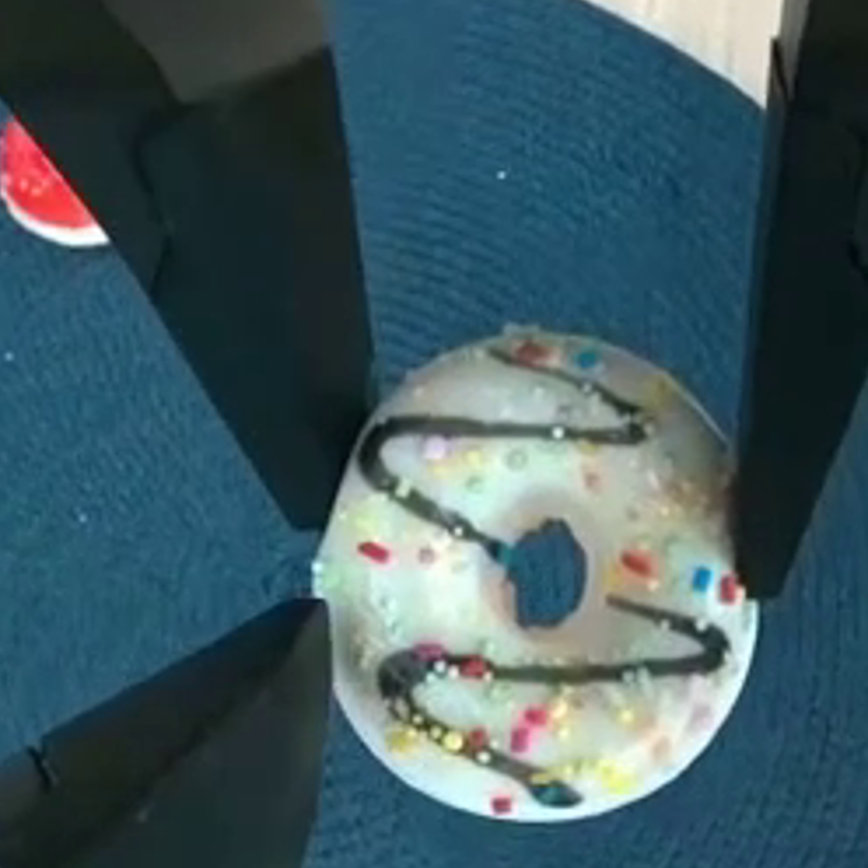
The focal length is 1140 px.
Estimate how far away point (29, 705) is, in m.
0.30
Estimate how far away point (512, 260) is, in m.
0.32
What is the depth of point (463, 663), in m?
0.11
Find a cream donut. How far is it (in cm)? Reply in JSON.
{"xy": [540, 722], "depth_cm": 11.0}
